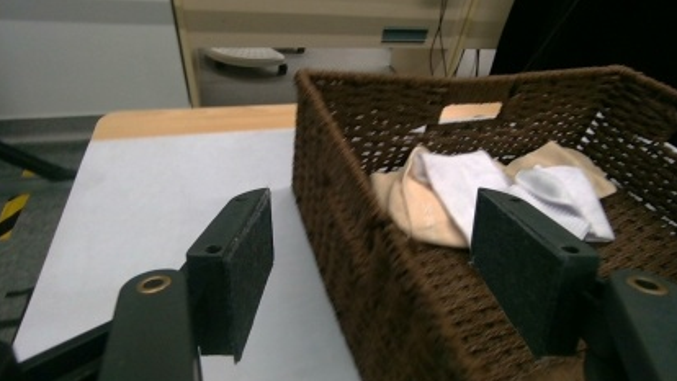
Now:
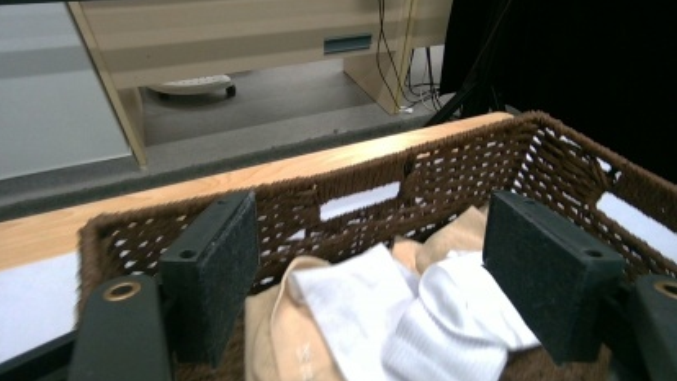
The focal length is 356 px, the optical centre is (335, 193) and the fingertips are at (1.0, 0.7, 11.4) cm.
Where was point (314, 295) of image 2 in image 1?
[434, 171]
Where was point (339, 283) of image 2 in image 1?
[453, 167]
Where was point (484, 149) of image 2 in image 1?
[571, 91]
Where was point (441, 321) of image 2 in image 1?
[539, 195]
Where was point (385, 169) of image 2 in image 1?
[496, 87]
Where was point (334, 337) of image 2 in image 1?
[450, 202]
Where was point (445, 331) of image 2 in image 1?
[543, 201]
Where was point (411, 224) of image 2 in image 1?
[501, 144]
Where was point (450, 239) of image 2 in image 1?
[532, 161]
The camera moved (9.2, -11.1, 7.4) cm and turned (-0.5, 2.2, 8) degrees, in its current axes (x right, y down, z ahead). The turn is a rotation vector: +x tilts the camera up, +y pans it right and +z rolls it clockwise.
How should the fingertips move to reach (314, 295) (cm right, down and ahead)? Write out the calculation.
In image 1: (434, 171)
Lens distortion: small
Corrected for the turn = (434, 171) rotated by (0.5, -2.2, -8) degrees = (415, 156)
Disparity in y = 156 - 295 = -139 px
Pixels from centre = 156 - 193 = -37 px
Depth = (focal length * move down - pixels from centre * move ahead) / disparity = (356 * (-11.1) - (-37) * 7.4) / (-139) = (-3951.6 - (-273.8)) / (-139) = -3677.8 / (-139) = 26.5 cm
Right of the camera = (x - centre x) * depth / focal length = (314 - 335) * 26.5 / 356 = -1.6 cm
Down from the camera = (y - centre y) * depth / focal length = (295 - 193) * 26.5 / 356 = 7.6 cm
From the fingertips = (right, down, depth) - fingertips = (-1.6, 7.6, 26.5) - (1.0, 0.7, 11.4) = (-2.6, 6.9, 15.1) cm
If I closed now, would that point be between the fingertips? no
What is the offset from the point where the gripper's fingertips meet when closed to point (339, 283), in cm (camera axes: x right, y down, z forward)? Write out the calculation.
In image 1: (453, 167)
Lens distortion: small
Corrected for the turn = (453, 167) rotated by (0.5, -2.2, -8) degrees = (433, 149)
Disparity in y = 149 - 283 = -134 px
Pixels from centre = 149 - 193 = -44 px
Depth = (focal length * move down - pixels from centre * move ahead) / disparity = (356 * (-11.1) - (-44) * 7.4) / (-134) = (-3951.6 - (-325.6)) / (-134) = -3626 / (-134) = 27.1 cm
Right of the camera = (x - centre x) * depth / focal length = (339 - 335) * 27.1 / 356 = 0.3 cm
Down from the camera = (y - centre y) * depth / focal length = (283 - 193) * 27.1 / 356 = 6.9 cm
From the fingertips = (right, down, depth) - fingertips = (0.3, 6.9, 27.1) - (1.0, 0.7, 11.4) = (-0.7, 6.2, 15.7) cm
If I closed now, would that point be between the fingertips? no
